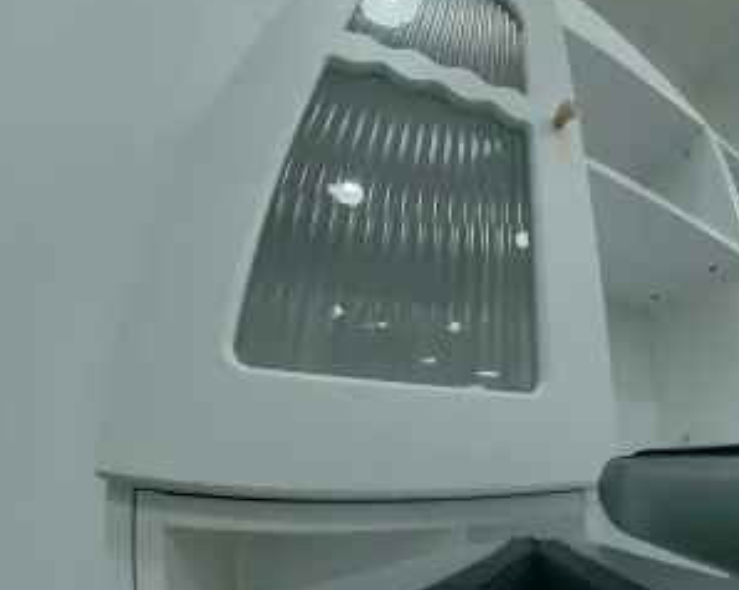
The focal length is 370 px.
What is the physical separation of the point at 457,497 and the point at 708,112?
5.393 m

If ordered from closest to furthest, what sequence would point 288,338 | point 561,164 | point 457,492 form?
point 457,492
point 288,338
point 561,164

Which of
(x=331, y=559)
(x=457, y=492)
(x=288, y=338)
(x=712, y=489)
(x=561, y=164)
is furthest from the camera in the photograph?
(x=331, y=559)

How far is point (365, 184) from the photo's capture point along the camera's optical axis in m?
0.260

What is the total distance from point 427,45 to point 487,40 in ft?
0.266

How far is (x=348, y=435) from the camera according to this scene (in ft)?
0.607

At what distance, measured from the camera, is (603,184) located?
0.357 metres

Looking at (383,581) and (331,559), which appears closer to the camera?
(383,581)

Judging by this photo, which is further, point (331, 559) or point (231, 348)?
point (331, 559)

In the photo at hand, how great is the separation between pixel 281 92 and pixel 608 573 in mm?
314

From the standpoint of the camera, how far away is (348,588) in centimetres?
7.4

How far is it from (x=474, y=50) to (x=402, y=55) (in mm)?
90

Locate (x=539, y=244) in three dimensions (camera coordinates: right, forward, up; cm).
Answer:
(12.1, 25.8, 4.1)

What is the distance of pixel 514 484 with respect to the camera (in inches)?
7.20

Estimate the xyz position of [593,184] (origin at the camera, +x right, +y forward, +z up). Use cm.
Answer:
(23.5, 36.1, 13.3)

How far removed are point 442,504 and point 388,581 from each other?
0.416 feet

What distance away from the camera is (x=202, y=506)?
0.568ft

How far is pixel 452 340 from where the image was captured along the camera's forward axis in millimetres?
224

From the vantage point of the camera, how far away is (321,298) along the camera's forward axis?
22.4cm

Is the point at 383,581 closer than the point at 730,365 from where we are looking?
Yes

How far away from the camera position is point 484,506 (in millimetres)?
189

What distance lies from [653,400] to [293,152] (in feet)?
2.133

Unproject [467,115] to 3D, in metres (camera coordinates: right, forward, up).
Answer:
(0.073, 0.306, 0.155)
